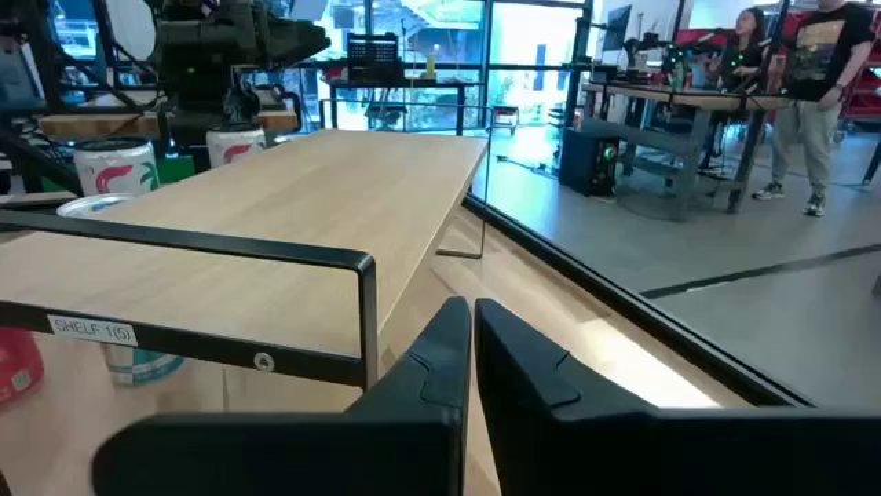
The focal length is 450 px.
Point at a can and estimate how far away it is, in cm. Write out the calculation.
Pixel: (237, 139)
Opposite edges: (208, 150), (262, 130)
Size in the image = sqrt((262 - 208)^2 + (150 - 130)^2) = 58 px
Physical size ≈ 5.6 cm
Distance from the camera = focal length * physical size / size in the image = 450 * 5.6 / 58 = 43.4 cm
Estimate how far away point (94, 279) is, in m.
0.171
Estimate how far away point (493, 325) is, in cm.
8.8
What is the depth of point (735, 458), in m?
0.035
